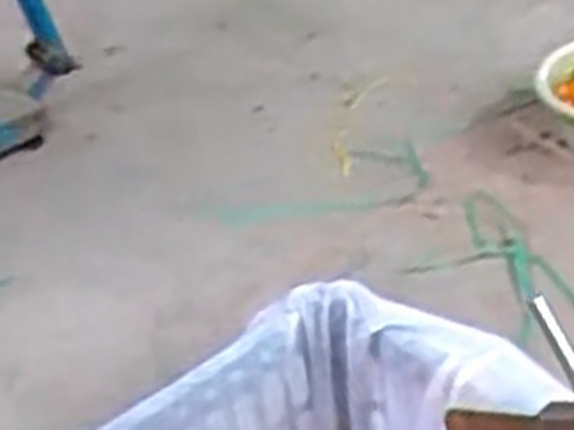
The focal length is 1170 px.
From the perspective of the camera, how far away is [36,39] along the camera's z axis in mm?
1965

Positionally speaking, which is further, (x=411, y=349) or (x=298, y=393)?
(x=298, y=393)

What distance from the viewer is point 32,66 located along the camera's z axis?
198.4 centimetres

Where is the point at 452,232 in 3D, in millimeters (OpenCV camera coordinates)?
(208, 22, 1457)

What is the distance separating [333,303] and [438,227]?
62.0 cm

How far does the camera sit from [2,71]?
2063 millimetres

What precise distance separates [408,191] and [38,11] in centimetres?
70.0

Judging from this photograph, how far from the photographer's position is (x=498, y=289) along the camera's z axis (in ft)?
4.381

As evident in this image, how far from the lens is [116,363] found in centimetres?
139.9

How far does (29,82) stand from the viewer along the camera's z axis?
2.025 m

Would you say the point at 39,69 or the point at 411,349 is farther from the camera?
the point at 39,69

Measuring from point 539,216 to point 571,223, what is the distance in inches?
1.75

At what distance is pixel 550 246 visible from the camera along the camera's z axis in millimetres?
1390

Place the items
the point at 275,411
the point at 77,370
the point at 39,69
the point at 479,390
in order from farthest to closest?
the point at 39,69
the point at 77,370
the point at 275,411
the point at 479,390

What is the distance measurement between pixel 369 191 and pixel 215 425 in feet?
2.578

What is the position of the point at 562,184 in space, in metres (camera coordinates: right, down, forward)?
(0.356, -0.039, 1.494)

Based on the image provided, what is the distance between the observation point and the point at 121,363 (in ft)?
4.570

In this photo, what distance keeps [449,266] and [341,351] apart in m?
0.549

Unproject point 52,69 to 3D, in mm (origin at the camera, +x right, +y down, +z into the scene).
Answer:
(-384, -238, 1919)

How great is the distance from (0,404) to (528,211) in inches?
26.53

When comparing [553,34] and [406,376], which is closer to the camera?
[406,376]

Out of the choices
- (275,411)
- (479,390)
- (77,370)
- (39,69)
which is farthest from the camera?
(39,69)

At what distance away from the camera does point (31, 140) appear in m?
1.790
